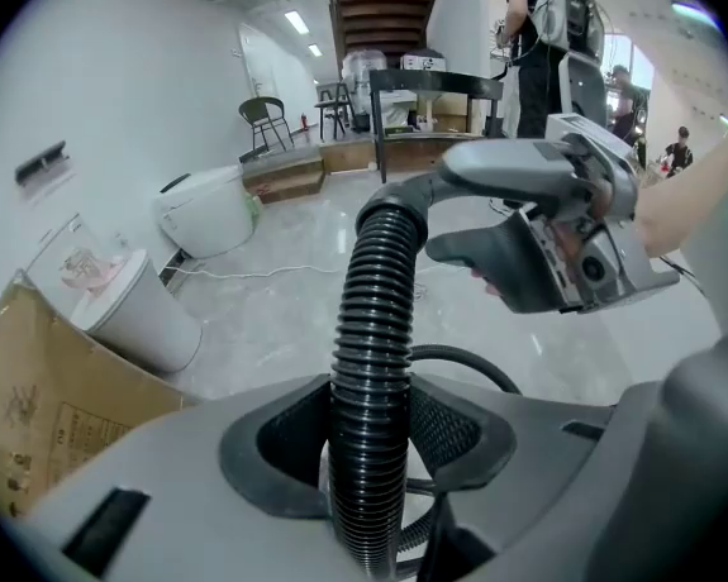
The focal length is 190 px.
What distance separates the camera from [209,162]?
4.131 ft

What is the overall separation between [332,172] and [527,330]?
2065 mm

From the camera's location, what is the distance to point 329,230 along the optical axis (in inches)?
42.18

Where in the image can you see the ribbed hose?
[372, 323]

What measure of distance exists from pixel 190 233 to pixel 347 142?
157.9 centimetres

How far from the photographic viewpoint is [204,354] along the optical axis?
2.074 ft

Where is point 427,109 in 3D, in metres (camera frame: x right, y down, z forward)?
(0.535, -1.522, 1.184)

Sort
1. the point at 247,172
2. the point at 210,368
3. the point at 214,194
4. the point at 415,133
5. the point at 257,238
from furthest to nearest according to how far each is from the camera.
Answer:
the point at 247,172 > the point at 415,133 > the point at 257,238 > the point at 214,194 > the point at 210,368

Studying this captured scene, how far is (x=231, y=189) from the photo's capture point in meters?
0.877

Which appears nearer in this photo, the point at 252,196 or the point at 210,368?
the point at 210,368

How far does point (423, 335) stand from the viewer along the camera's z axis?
61.8cm

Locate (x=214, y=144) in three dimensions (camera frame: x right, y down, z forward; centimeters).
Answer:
(-144.8, -140.2, 127.4)

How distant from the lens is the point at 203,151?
1.154m

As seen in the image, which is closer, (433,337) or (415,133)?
(433,337)

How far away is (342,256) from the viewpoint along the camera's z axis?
0.909 m

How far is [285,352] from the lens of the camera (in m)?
0.624

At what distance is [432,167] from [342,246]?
149.0cm

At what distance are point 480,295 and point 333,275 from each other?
2.029ft
